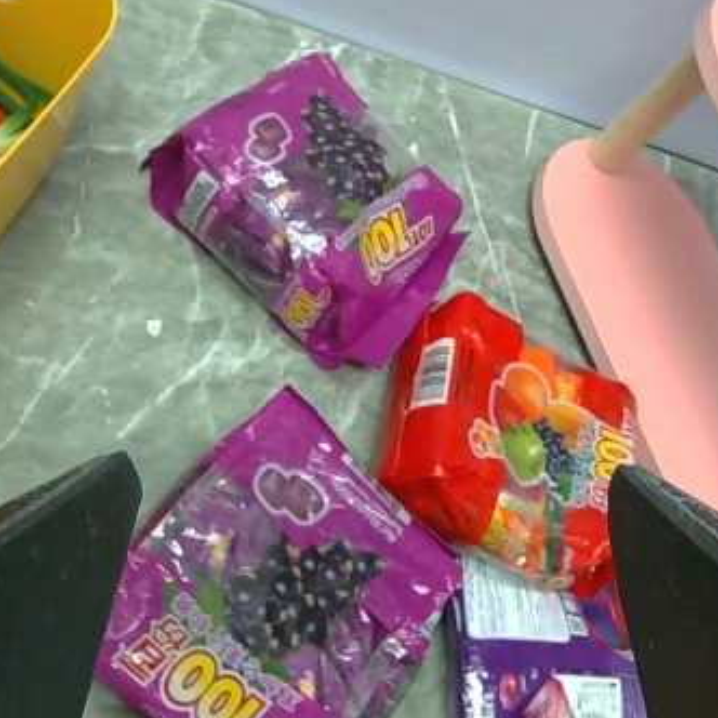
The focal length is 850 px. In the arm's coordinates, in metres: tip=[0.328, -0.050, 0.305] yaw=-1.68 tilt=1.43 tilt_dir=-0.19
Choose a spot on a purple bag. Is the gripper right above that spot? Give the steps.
Purple bag: pixel (297, 189)
Spot straight below the gripper: (82, 709)
Gap right in the picture ≈ 0.050 m
Gap up in the picture ≈ 0.262 m
Picture right, in the arm's axes = (cos(yaw), sin(yaw)) = (cos(-1.68), sin(-1.68)) = (-0.109, -0.994)
Picture up, in the arm's axes = (-sin(yaw), cos(yaw)) = (0.994, -0.109)
Move = gap right × picture right + gap up × picture up = 0.050 × (-0.109, -0.994) + 0.262 × (0.994, -0.109) = (0.255, -0.078) m
New position = tip + move = (0.328, -0.050) + (0.255, -0.078) = (0.583, -0.128) m
Length of the move = √(0.255² + (-0.078)²) = 0.267 m
Lined up (within 0.02 m)? 0.267 ≥ 0.02, so no
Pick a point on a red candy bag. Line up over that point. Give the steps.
Red candy bag: pixel (507, 437)
Spot straight below the gripper: (82, 709)
Gap right in the picture ≈ 0.191 m
Gap up in the picture ≈ 0.152 m
Picture right, in the arm's axes = (cos(yaw), sin(yaw)) = (cos(-1.68), sin(-1.68)) = (-0.109, -0.994)
Picture up, in the arm's axes = (-sin(yaw), cos(yaw)) = (0.994, -0.109)
Move = gap right × picture right + gap up × picture up = 0.191 × (-0.109, -0.994) + 0.152 × (0.994, -0.109) = (0.130, -0.206) m
New position = tip + move = (0.328, -0.050) + (0.130, -0.206) = (0.458, -0.256) m
Length of the move = √(0.130² + (-0.206)²) = 0.244 m
Lined up already (within 0.02 m)? 0.244 ≥ 0.02, so no
